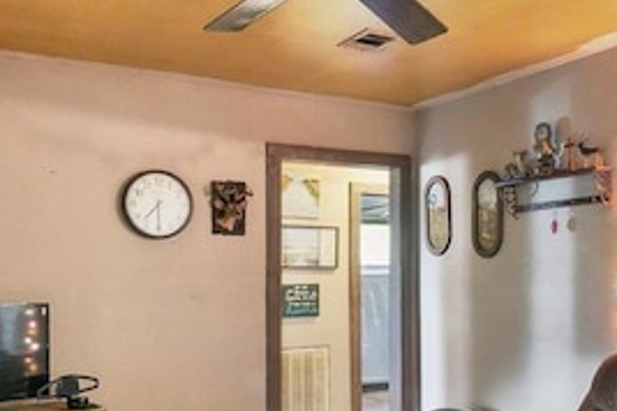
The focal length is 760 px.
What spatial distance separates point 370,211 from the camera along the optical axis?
28.3 feet

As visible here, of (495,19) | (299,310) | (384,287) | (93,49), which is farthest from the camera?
(384,287)

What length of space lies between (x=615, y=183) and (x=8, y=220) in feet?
9.83

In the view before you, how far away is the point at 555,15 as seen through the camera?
3218 mm

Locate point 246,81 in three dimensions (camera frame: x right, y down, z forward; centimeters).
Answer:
(-33, -70, 458)

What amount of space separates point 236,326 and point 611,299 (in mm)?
2163

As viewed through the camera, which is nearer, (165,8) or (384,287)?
(165,8)

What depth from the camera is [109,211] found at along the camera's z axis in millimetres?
4276

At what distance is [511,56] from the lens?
387 cm

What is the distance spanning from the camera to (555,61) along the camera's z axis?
389 centimetres

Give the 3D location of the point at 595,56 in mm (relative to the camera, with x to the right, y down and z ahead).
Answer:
(1421, -738, 3669)

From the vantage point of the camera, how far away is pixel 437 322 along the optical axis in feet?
15.5

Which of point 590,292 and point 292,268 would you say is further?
point 292,268

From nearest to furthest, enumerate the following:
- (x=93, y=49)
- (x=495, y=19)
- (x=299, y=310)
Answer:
1. (x=495, y=19)
2. (x=93, y=49)
3. (x=299, y=310)

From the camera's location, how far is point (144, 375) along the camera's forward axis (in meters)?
4.25

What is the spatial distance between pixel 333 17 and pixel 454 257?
6.07ft

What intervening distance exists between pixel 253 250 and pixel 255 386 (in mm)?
811

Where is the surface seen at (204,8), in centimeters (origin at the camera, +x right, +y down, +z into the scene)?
(-41, -80, 333)

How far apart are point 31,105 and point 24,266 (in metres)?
0.82

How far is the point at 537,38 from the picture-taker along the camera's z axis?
3548mm

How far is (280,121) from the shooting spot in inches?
187

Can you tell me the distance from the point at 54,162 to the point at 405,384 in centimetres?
246

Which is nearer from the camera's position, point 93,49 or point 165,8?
point 165,8
